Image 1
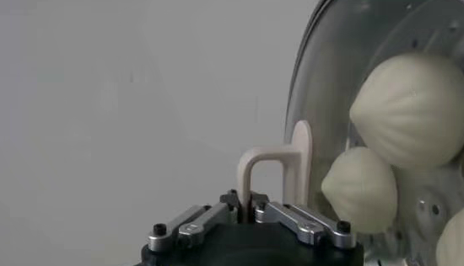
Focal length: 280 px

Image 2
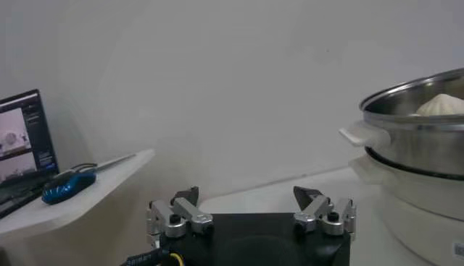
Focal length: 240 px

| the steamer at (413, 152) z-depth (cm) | 28.3 |
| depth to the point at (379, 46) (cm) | 58.7 |
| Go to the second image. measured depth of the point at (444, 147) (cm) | 25.2 |
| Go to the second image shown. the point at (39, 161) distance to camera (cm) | 62.9 |
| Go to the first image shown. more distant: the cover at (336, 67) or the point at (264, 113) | point at (264, 113) |
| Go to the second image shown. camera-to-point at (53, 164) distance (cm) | 62.9 |
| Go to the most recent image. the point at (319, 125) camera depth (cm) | 65.3 |
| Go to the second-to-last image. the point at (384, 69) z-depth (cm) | 18.0 |
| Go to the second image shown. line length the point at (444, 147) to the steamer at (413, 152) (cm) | 3.4 |
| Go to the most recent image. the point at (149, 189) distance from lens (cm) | 74.7 |
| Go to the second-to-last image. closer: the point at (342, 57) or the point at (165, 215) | point at (342, 57) |
